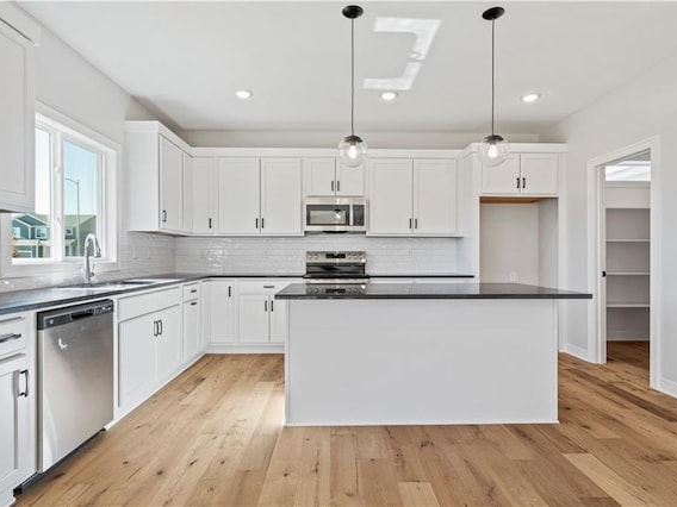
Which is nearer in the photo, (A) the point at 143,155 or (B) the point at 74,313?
(B) the point at 74,313

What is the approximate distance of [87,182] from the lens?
3.49 meters

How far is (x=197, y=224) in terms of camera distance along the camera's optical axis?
481 cm

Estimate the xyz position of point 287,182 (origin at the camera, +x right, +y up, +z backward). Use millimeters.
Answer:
(-610, 854, -4838)

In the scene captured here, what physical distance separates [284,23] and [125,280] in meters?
2.55

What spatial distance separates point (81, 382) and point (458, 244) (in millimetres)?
4219

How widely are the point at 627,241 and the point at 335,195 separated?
359 centimetres

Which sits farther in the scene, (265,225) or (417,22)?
(265,225)

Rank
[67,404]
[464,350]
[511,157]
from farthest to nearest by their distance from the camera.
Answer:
1. [511,157]
2. [464,350]
3. [67,404]

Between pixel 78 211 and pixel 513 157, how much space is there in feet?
14.4

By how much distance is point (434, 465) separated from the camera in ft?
6.95

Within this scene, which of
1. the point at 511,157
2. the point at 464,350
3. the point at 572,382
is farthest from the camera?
the point at 511,157

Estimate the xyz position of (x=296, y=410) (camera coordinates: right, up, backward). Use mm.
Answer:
(-277, -1028, -2636)

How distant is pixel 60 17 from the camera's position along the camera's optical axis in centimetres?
266

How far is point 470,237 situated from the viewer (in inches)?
183

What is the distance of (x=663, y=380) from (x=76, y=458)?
4.20 m

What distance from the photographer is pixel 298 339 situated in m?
2.64

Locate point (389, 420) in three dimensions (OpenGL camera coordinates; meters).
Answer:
(0.33, -1.10, -2.64)

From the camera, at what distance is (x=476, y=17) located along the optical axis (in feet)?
8.66

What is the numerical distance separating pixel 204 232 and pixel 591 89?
14.2ft

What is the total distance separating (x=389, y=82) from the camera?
365cm

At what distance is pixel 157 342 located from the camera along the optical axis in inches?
129

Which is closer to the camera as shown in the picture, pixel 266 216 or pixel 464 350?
pixel 464 350
